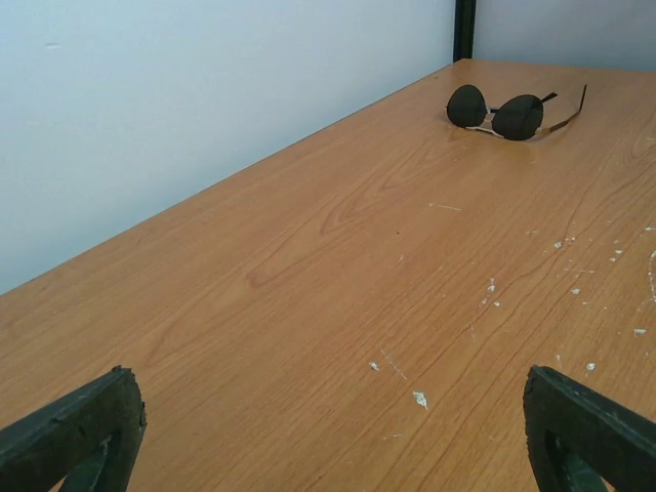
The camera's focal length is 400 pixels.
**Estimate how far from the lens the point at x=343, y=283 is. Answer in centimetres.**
34.2 cm.

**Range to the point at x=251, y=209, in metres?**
0.461 m.

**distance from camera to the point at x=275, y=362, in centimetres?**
28.8 cm.

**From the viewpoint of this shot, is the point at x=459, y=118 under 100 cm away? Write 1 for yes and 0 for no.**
1

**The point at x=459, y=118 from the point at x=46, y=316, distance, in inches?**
21.1 in.

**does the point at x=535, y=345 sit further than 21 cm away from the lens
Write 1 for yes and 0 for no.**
1

